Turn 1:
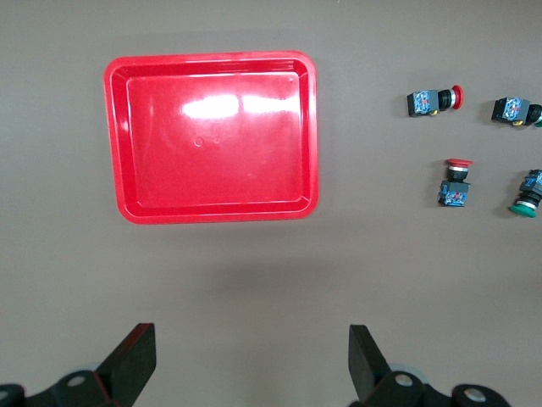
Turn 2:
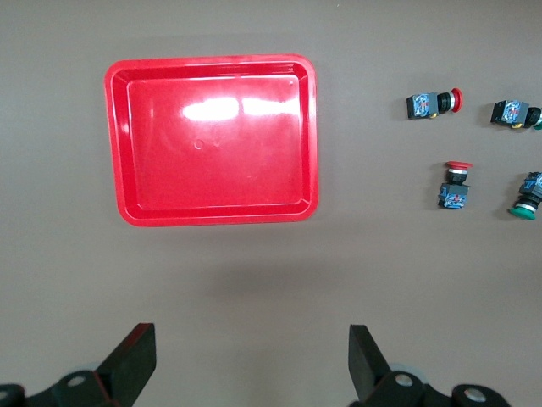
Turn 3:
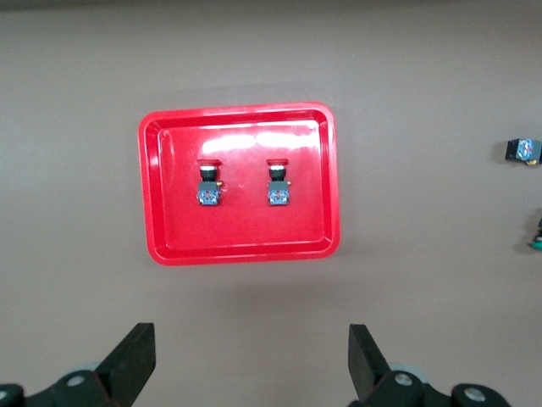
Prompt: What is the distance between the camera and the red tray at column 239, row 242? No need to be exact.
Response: 59 centimeters.

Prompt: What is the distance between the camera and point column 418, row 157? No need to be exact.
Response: 57 centimeters.

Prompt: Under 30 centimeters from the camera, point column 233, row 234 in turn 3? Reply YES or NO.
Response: NO.

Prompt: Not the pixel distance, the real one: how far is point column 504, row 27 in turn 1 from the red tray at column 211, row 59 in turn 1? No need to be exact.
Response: 47 centimeters.

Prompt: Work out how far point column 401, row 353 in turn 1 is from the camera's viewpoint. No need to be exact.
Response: 62 centimeters.

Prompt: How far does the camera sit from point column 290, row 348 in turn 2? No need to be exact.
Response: 61 centimeters.

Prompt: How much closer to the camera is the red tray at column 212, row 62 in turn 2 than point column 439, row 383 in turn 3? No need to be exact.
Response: 10 centimeters.

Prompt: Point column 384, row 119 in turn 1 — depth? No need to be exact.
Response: 55 centimeters.

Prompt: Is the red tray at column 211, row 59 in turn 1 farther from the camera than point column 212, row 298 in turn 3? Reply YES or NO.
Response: NO.

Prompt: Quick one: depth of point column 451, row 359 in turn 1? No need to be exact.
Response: 62 centimeters.

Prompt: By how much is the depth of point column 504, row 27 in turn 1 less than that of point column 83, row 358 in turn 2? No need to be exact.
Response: 9 centimeters.

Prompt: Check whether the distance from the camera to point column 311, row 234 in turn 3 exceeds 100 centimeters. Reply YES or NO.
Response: NO.

